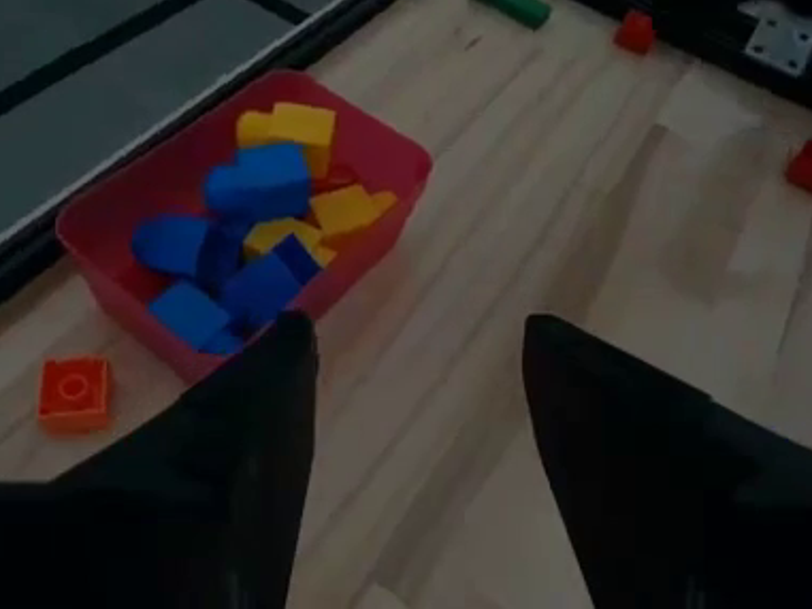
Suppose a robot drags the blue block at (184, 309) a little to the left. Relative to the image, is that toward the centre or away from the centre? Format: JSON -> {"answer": "away from the centre"}
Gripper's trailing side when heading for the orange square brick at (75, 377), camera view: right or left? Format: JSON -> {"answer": "right"}
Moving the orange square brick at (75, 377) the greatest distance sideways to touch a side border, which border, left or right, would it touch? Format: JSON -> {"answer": "right"}
